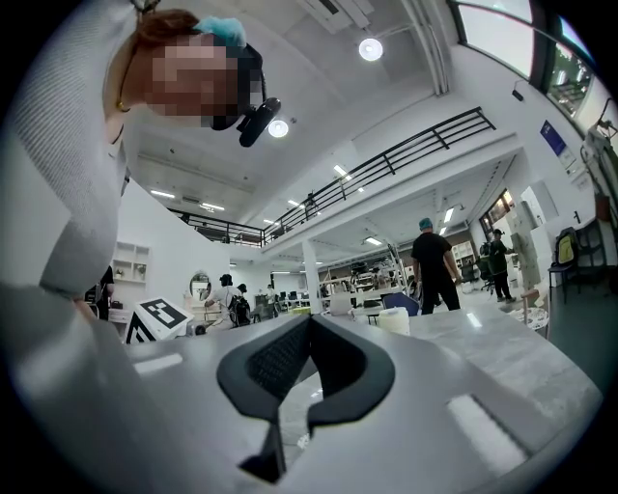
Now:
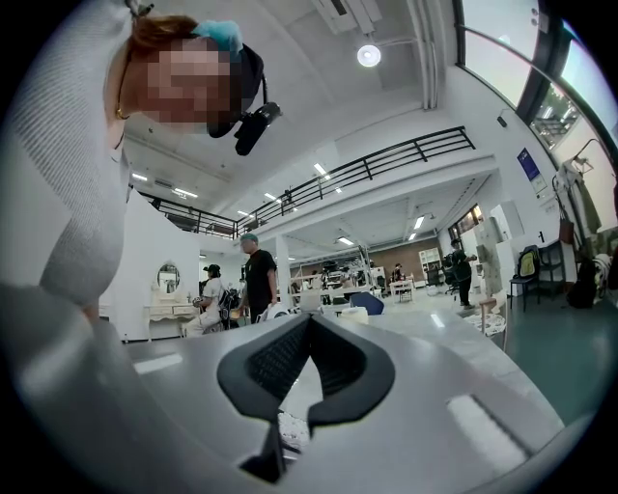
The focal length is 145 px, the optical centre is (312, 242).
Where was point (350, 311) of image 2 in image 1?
[388, 312]
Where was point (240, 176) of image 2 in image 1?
[263, 186]
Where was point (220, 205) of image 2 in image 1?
[247, 216]
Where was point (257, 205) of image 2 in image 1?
[281, 212]
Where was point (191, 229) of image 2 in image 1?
[220, 239]
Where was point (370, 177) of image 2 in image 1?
[392, 172]
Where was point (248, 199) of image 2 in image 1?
[272, 207]
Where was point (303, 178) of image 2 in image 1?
[324, 182]
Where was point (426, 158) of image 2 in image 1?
[447, 146]
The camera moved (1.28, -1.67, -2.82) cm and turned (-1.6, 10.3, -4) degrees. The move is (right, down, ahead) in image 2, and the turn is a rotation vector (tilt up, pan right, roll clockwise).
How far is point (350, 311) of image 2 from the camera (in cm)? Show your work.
Same point in image 1: (388, 312)
Lens distortion: too large to triangulate
Estimated depth: about 44.9 cm
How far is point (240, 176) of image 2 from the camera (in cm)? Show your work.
Same point in image 1: (263, 186)
Lens distortion: too large to triangulate
Estimated depth: about 566.7 cm
